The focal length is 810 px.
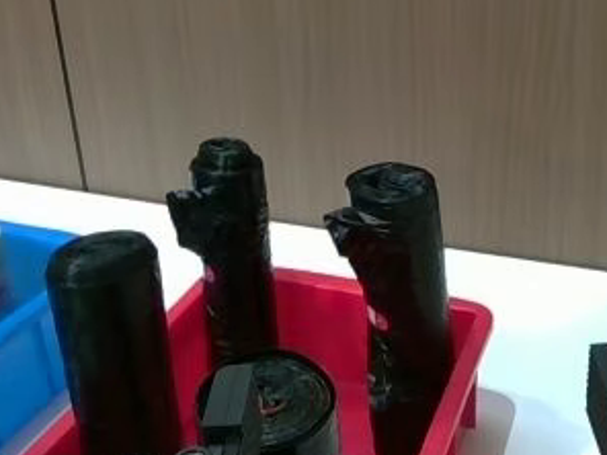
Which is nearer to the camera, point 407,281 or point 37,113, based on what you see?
point 407,281

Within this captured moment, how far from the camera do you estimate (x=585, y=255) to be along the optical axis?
617 mm

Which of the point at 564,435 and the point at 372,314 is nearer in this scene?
the point at 372,314

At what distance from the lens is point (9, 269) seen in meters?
0.569

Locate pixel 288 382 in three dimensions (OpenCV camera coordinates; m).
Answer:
(-0.004, 0.048, 0.266)

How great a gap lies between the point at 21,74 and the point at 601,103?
51.6 cm

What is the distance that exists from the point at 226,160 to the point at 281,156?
0.251m

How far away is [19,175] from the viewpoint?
821mm

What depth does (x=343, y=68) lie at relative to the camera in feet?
2.056

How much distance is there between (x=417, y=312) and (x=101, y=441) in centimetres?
15.5

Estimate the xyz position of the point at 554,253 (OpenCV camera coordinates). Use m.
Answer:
(0.198, 0.021, 0.627)

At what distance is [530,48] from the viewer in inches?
21.99

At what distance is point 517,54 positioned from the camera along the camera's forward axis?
0.564m

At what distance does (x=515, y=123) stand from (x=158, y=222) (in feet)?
1.073

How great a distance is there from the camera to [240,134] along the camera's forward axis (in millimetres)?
695

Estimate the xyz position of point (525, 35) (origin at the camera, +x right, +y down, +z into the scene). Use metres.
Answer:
(0.159, -0.137, 0.555)

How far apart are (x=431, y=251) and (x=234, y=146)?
125mm

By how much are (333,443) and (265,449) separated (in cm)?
2.3

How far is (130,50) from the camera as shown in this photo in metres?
0.702

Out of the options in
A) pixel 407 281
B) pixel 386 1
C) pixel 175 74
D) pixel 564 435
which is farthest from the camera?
pixel 175 74

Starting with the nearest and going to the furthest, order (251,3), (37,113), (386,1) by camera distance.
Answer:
(386,1), (251,3), (37,113)

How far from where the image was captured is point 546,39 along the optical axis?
55.1cm

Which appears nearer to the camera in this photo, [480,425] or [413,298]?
[413,298]
